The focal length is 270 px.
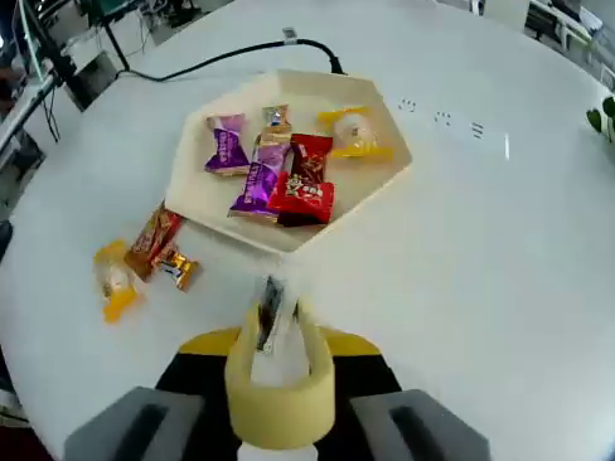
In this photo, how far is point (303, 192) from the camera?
17.8 cm

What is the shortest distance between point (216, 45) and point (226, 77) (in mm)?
159

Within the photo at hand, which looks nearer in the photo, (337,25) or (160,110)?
(160,110)

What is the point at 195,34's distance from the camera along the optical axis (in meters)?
0.463

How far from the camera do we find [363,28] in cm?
36.4

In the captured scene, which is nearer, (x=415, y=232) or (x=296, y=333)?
(x=296, y=333)

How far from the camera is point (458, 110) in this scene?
9.64 inches

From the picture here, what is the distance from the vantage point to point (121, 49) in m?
1.129

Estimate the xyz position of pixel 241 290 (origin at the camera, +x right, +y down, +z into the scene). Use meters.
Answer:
(-0.048, 0.044, 0.187)

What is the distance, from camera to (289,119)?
25.3 centimetres

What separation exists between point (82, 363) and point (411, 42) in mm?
612

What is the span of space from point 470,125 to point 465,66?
0.508ft

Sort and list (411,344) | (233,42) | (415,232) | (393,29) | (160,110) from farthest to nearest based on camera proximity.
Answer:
(233,42) > (393,29) > (160,110) > (415,232) > (411,344)

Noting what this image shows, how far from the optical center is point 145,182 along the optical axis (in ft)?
0.829

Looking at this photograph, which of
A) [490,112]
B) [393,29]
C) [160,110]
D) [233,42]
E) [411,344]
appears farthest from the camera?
[233,42]

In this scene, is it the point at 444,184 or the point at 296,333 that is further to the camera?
the point at 444,184

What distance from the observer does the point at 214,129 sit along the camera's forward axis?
23.2 centimetres

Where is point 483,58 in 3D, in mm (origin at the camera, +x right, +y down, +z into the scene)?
(308, -275, 301)

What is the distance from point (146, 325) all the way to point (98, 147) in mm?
313

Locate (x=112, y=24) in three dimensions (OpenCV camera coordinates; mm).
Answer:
(-1239, -1342, 969)

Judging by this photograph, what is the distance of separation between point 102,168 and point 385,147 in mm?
357

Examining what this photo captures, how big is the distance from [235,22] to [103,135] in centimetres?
40.0

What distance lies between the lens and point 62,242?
235mm
